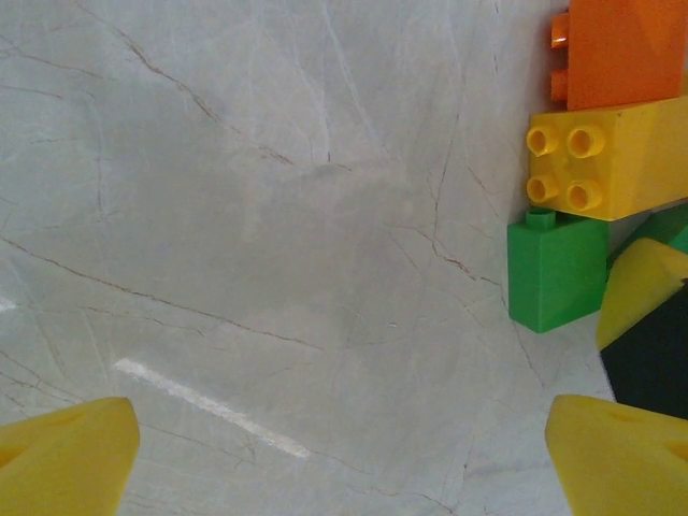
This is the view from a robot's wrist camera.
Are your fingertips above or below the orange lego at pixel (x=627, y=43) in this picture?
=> In the picture, the fingertips are below the orange lego at pixel (x=627, y=43).
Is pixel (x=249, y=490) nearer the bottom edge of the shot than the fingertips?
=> Yes.
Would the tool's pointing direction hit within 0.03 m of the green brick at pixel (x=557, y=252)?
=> No.
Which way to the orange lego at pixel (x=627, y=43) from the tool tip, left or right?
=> To bring the tool in line with the orange lego at pixel (x=627, y=43), nudge it right.
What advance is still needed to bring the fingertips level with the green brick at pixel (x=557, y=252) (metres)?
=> Projected onto the approach axis, the distance from the fingertips to the green brick at pixel (x=557, y=252) comes to 0.060 m.
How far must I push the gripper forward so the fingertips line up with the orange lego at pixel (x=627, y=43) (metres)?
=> To be level with the orange lego at pixel (x=627, y=43), the gripper must still advance 0.066 m.
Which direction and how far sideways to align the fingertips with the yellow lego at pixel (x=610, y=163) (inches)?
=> The lateral offset of the yellow lego at pixel (x=610, y=163) from the gripper fingertips is 3.0 in right.
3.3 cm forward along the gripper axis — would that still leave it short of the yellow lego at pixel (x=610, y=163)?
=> Yes.
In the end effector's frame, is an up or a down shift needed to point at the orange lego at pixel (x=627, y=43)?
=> In gripper coordinates, the vertical direction toward the orange lego at pixel (x=627, y=43) is up.
